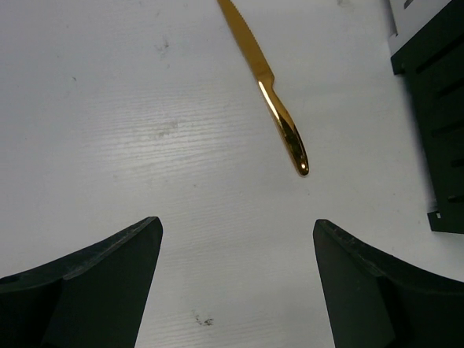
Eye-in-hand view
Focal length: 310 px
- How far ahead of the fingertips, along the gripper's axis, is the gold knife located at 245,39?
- about 9 in
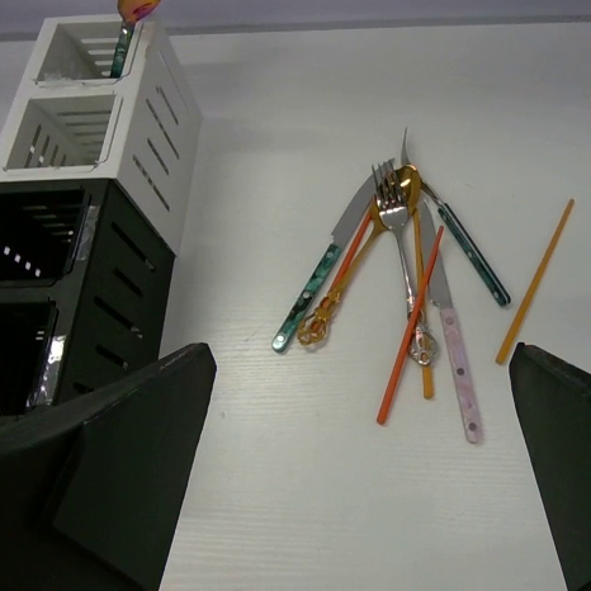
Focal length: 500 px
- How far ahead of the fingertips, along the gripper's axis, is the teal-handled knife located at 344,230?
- about 11 in
